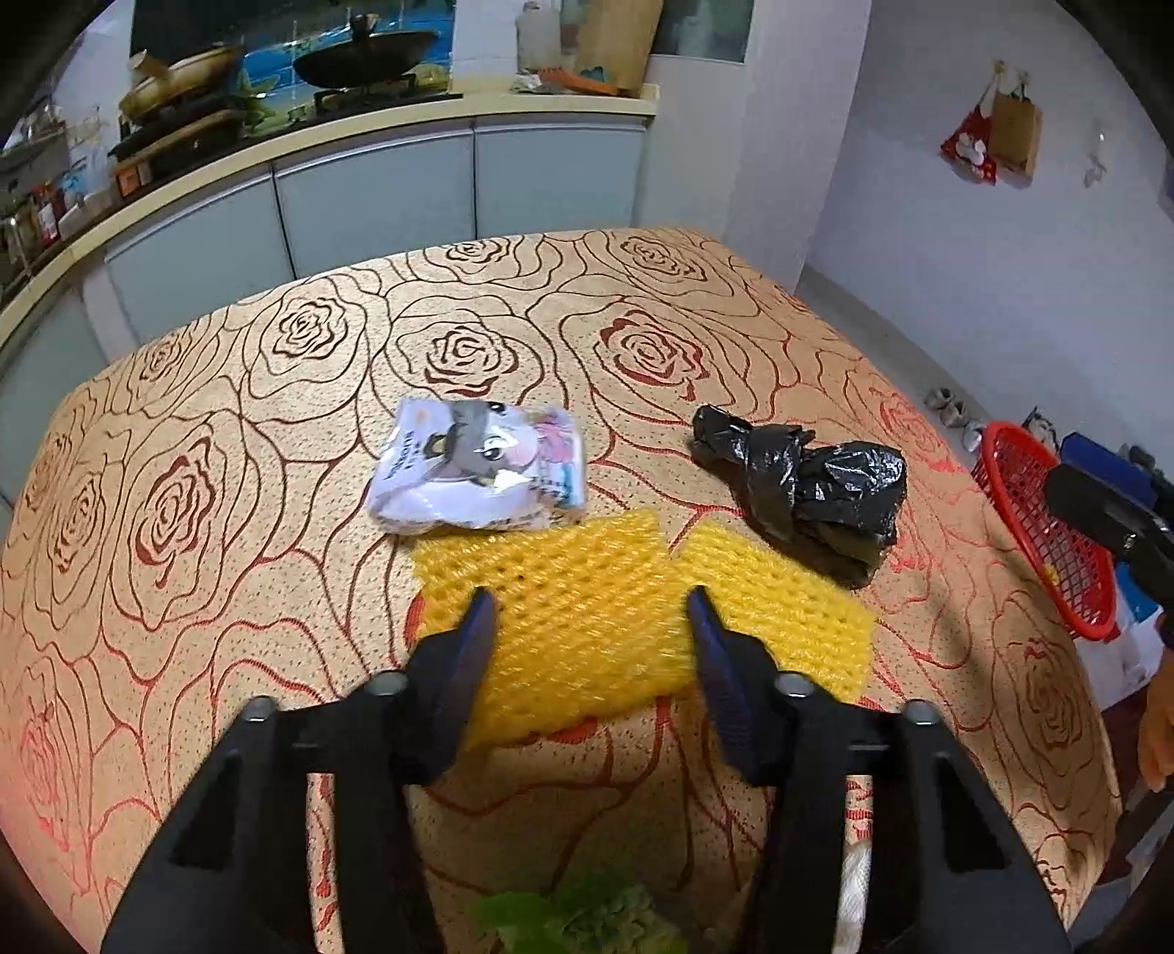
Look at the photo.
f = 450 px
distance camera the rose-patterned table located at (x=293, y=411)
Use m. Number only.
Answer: 0.187
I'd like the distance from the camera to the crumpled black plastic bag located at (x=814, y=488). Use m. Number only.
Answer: 0.142
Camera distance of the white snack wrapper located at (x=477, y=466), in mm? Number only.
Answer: 134
